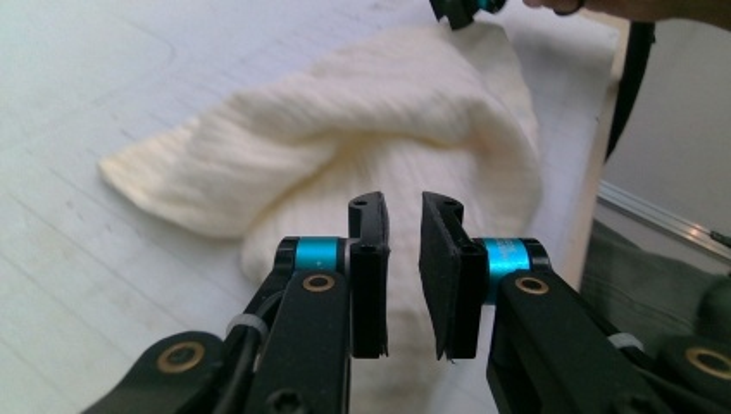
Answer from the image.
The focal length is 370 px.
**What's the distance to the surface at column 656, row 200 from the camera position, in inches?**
45.1 inches

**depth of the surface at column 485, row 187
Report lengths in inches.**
7.5 inches

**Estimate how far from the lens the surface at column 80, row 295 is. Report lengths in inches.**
5.8 inches

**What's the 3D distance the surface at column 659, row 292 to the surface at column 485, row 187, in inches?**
7.5 inches

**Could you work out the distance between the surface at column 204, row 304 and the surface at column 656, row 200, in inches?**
54.6 inches

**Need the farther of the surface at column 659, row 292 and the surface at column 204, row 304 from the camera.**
The surface at column 659, row 292

